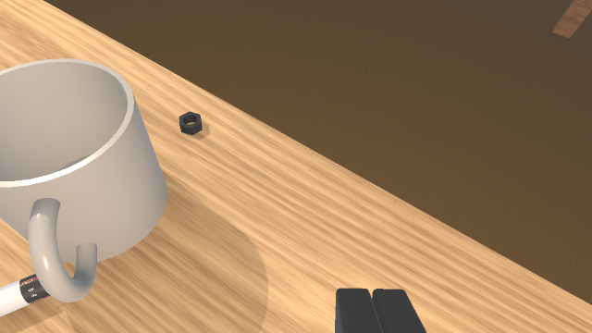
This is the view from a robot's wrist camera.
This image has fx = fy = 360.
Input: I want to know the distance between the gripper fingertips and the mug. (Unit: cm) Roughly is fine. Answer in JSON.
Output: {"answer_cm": 14}
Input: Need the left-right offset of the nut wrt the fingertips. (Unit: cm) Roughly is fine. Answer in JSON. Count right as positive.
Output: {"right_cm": -11}
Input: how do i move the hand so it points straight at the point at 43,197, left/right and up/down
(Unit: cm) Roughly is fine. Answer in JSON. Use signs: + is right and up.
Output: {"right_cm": -13, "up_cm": 2}
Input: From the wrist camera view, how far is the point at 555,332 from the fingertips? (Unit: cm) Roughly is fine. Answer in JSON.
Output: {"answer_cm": 18}
